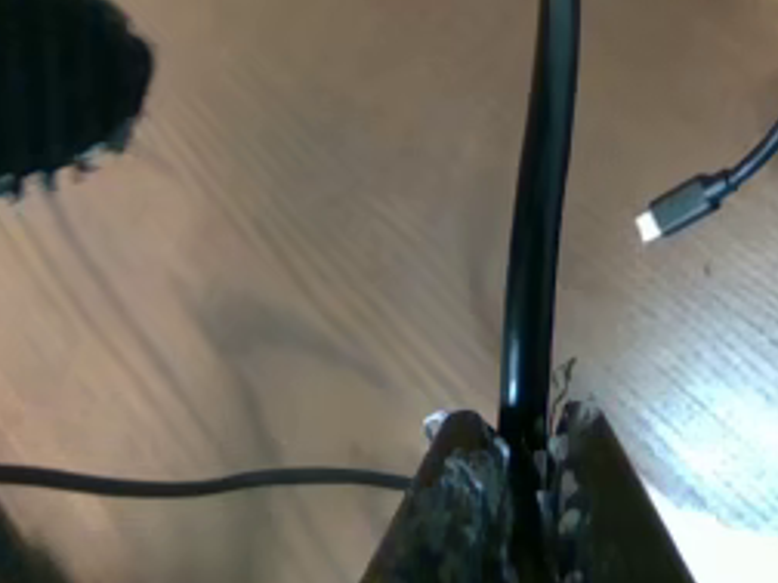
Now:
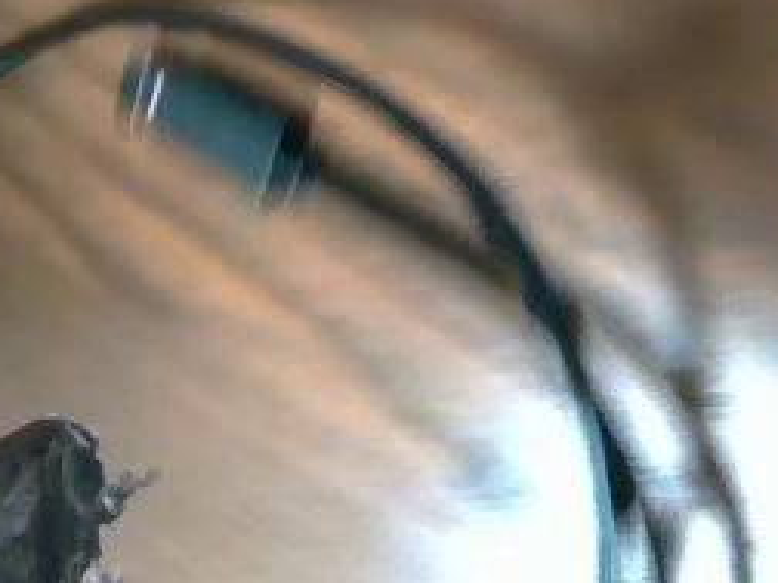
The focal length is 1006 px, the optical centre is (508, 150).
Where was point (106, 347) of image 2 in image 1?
[676, 14]
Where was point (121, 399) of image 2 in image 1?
[679, 46]
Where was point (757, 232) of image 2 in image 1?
out of view
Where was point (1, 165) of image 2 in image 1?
out of view
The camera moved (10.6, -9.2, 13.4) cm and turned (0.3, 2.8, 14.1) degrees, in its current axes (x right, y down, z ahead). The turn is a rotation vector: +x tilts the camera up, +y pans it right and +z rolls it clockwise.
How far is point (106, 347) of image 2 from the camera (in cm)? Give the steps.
Same point in image 1: (676, 14)
Lens distortion: small
Without the rotation = (676, 14) rotated by (-0.3, -2.8, -14.1) degrees = (589, -10)
Parallax in x = 589 − 106 = 483 px
Pixels from centre = 589 − 508 = 81 px
Depth = (focal length × move right − pixels from centre × move ahead) ÷ parallax = (1006 × 10.6 − 81 × 13.4) ÷ 483 = (10663.6 − 1085.4) ÷ 483 = 9578.2 ÷ 483 = 19.8 cm
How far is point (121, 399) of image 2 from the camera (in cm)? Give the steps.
Same point in image 1: (679, 46)
Lens distortion: small
Without the rotation = (679, 46) rotated by (-0.3, -2.8, -14.1) degrees = (600, 20)
Parallax in x = 600 − 121 = 479 px
Pixels from centre = 600 − 508 = 92 px
Depth = (focal length × move right − pixels from centre × move ahead) ÷ parallax = (1006 × 10.6 − 92 × 13.4) ÷ 479 = (10663.6 − 1232.8) ÷ 479 = 9430.8 ÷ 479 = 19.7 cm
